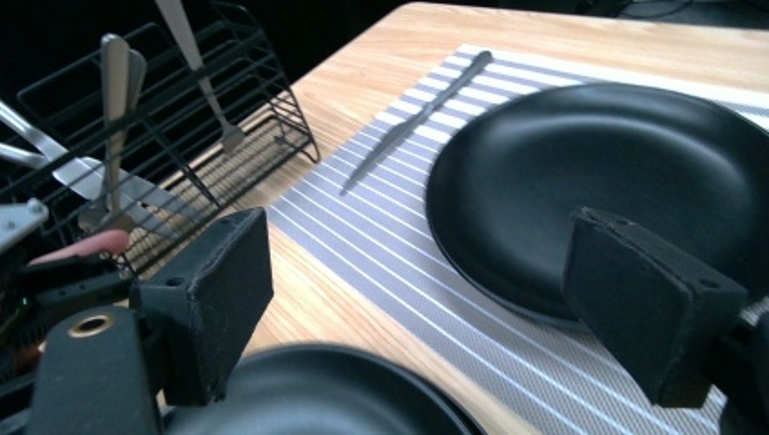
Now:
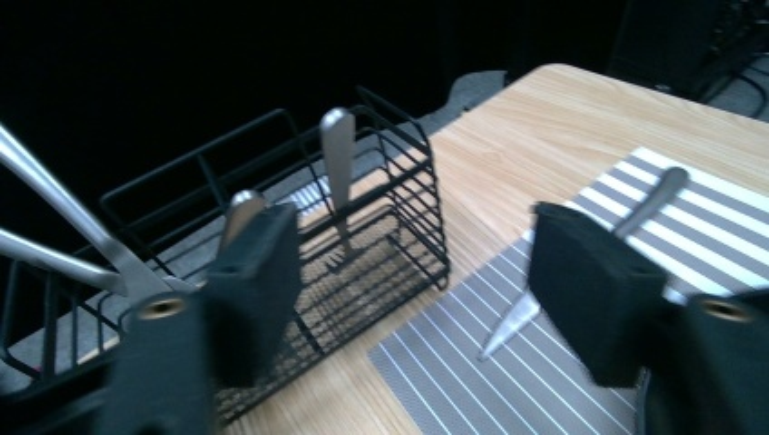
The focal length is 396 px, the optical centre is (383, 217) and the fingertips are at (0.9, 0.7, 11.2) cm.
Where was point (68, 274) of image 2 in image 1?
[0, 157]
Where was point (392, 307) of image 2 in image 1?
[267, 172]
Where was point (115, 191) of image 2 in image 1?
[28, 88]
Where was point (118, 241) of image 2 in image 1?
[39, 131]
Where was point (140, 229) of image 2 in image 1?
[56, 123]
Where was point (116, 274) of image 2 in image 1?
[41, 156]
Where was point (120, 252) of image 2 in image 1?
[42, 139]
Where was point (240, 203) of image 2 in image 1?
[107, 42]
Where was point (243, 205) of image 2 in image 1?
[110, 45]
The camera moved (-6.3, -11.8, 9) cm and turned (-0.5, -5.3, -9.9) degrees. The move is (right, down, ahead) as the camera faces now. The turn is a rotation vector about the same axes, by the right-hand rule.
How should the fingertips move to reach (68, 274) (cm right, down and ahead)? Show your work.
Same point in image 1: (0, 157)
Lens distortion: small
With the camera's turn undone = (0, 157) rotated by (0.5, 5.3, 9.9) degrees = (79, 101)
Shift in y = 101 - 274 = -173 px
Pixels from centre = 101 - 217 = -116 px
Depth = (focal length * move down - pixels from centre * move ahead) / shift = (396 * (-11.8) - (-116) * 9) / (-173) = (-4672.8 - (-1044)) / (-173) = -3628.8 / (-173) = 21.0 cm
Right of the camera ≈ -17.0 cm
Down from the camera ≈ 3.1 cm
Offset = (right, down, depth) - fingertips = (-17.0, 3.1, 21.0) - (0.9, 0.7, 11.2) = (-17.9, 2.4, 9.8) cm
Would the fingertips close on that exact spot? no
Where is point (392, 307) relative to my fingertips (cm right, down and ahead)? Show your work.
Same point in image 1: (267, 172)
Lens distortion: small
With the camera's turn undone = (267, 172) rotated by (0.5, 5.3, 9.9) degrees = (315, 154)
Shift in y = 154 - 307 = -153 px
Pixels from centre = 154 - 217 = -63 px
Depth = (focal length * move down - pixels from centre * move ahead) / shift = (396 * (-11.8) - (-63) * 9) / (-153) = (-4672.8 - (-567)) / (-153) = -4105.8 / (-153) = 26.8 cm
Right of the camera = (x - centre x) * depth / focal length = (392 - 383) * 26.8 / 396 = 0.6 cm
Down from the camera = (y - centre y) * depth / focal length = (307 - 217) * 26.8 / 396 = 6.1 cm
Offset = (right, down, depth) - fingertips = (0.6, 6.1, 26.8) - (0.9, 0.7, 11.2) = (-0.3, 5.4, 15.6) cm
Would the fingertips close on that exact spot? no
